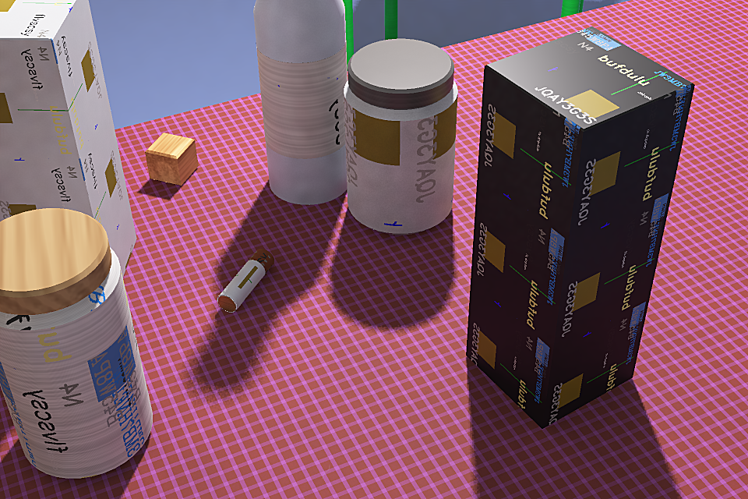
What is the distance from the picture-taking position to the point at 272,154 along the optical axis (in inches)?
28.89

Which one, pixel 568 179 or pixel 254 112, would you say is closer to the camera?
pixel 568 179

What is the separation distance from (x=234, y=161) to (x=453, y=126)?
19.0cm

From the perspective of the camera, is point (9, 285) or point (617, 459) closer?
point (9, 285)

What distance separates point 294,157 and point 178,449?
233 mm

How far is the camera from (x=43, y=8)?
22.61 inches

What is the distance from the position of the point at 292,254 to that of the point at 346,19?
3.780 ft

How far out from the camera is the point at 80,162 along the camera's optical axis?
59.7 cm

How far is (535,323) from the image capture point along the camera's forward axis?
0.55 m

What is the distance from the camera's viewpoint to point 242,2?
8.176 ft

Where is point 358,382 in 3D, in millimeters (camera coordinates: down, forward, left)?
(78, 614, 9)

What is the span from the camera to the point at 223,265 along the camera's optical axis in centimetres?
69.7

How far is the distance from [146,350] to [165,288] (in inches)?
2.22

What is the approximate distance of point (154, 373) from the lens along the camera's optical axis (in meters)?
0.62

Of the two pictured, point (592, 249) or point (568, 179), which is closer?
point (568, 179)

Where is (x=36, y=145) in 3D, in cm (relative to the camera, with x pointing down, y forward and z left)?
(-5.9, 59.1, 19.2)

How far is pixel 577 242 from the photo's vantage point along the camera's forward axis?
502mm

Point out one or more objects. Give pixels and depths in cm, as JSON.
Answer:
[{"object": "box", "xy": [570, 217], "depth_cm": 48.8}, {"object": "cube", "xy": [171, 159], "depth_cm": 75.2}]
